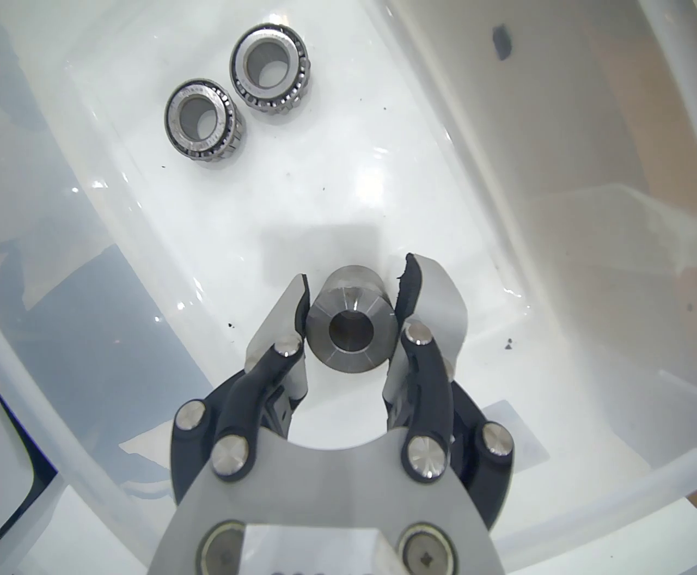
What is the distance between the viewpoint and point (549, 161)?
0.084 m

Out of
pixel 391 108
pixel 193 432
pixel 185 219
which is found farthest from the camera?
pixel 185 219

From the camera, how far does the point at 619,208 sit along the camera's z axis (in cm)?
6.8

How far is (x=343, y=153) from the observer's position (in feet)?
0.447

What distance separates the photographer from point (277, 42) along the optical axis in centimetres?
11.6

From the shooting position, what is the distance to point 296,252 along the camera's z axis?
5.88 inches

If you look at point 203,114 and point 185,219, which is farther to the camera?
point 185,219

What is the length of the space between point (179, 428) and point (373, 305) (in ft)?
0.233

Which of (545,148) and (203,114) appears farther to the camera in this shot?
(203,114)

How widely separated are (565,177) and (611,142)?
0.84 inches

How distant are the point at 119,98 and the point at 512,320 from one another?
10.18 inches

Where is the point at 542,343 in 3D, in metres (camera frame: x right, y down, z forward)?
(0.116, 0.040, 0.142)

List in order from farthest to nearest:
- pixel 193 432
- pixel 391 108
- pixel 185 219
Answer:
pixel 185 219 > pixel 391 108 > pixel 193 432

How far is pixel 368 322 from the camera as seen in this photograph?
102 mm

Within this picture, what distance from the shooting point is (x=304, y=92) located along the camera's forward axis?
0.429ft

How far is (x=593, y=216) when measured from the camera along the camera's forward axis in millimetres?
79

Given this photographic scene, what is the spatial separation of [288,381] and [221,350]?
0.103m

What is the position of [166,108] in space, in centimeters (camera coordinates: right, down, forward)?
(-8.7, -8.4, 12.6)

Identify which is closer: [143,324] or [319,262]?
[319,262]

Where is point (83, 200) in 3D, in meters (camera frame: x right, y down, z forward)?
(-0.162, -0.047, 0.155)

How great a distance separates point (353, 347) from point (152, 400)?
17.3 cm

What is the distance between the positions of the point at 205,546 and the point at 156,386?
17.3 centimetres

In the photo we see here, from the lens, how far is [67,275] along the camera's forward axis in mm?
167
